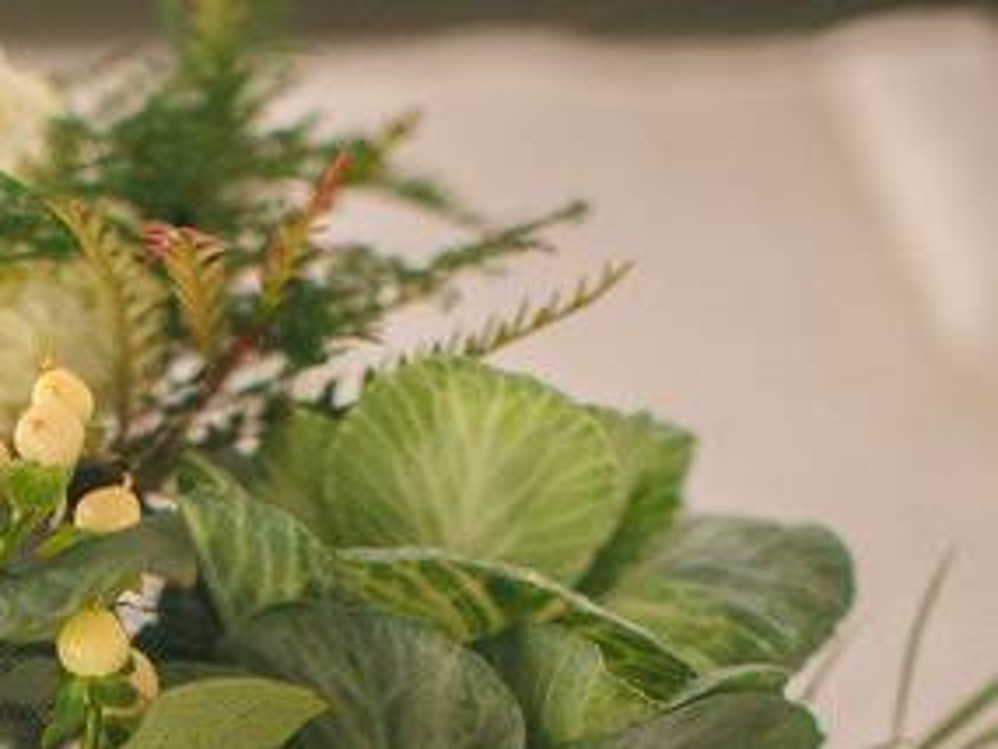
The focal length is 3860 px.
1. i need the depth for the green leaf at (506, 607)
0.698 meters
